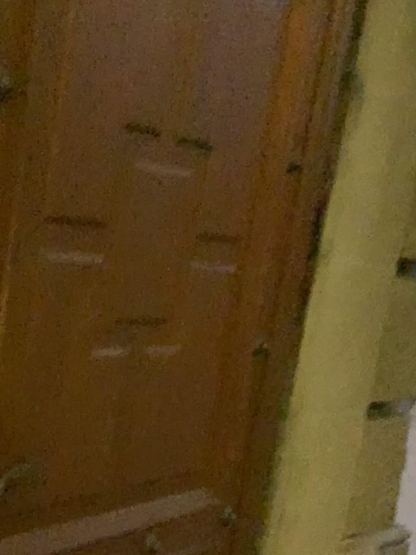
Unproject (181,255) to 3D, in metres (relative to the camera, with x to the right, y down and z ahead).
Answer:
(-0.07, -0.05, 2.29)

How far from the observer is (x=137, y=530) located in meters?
2.34

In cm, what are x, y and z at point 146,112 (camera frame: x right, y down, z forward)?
(-14, -36, 207)

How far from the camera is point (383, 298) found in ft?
10.3

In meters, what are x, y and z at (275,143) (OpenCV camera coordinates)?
(0.18, -0.36, 2.53)

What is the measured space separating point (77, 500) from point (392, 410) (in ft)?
5.52

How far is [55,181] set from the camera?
6.14 ft

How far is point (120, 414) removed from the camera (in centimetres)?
220

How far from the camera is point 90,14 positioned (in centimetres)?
187

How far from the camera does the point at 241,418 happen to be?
266cm

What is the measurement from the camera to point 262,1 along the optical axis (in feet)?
7.75

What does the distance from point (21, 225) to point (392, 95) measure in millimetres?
1534

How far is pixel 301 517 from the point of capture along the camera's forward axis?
9.88 feet

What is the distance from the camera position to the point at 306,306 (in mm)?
2814
